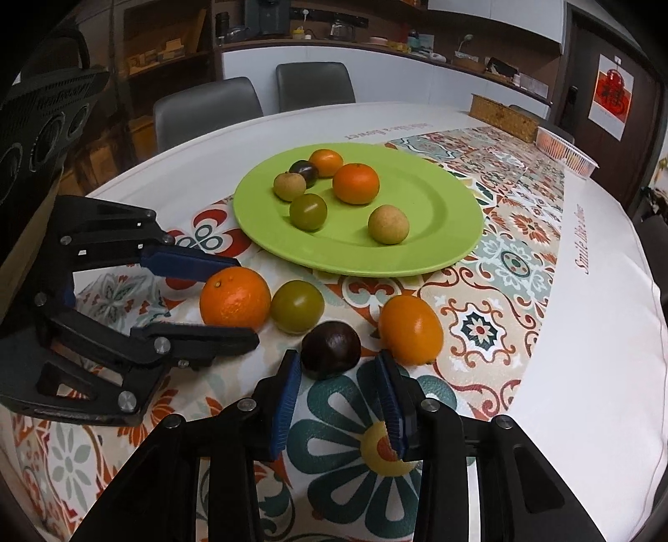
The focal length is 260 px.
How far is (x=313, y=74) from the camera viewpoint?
812mm

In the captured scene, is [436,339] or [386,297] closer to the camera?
[436,339]

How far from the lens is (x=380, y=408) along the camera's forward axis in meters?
0.114

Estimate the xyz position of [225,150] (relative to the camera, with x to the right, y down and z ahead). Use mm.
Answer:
(-173, -210, 329)

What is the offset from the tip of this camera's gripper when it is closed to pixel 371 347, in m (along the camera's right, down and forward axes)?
(0.017, -0.004, 0.006)

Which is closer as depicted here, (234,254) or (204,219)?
(234,254)

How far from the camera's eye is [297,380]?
107 millimetres

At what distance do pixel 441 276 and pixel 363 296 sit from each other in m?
0.060

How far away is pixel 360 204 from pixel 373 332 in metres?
0.114

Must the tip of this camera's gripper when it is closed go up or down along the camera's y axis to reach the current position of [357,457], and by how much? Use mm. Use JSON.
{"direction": "down", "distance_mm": 40}

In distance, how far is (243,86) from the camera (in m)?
0.639

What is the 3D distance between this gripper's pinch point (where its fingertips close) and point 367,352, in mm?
15

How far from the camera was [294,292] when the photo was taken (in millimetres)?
129

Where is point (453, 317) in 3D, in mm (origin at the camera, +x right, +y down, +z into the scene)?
(72, 19, 149)

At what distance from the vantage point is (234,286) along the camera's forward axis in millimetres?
116

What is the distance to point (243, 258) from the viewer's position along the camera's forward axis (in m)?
0.175

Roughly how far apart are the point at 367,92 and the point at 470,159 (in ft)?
3.749

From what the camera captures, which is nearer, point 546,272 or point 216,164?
point 546,272

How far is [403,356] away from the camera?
116 millimetres

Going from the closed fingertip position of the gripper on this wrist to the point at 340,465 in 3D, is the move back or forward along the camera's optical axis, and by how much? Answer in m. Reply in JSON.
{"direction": "back", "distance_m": 0.034}

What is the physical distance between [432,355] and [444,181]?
0.195 m

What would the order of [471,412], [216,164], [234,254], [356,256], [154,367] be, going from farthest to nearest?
1. [216,164]
2. [234,254]
3. [356,256]
4. [471,412]
5. [154,367]

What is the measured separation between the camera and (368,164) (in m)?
0.264

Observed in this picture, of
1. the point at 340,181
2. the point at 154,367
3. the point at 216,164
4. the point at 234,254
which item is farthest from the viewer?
the point at 216,164

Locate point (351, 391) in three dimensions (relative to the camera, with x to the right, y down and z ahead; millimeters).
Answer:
(6, 51, 119)

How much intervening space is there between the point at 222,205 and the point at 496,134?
2.483ft

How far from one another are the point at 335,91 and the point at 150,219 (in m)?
1.140
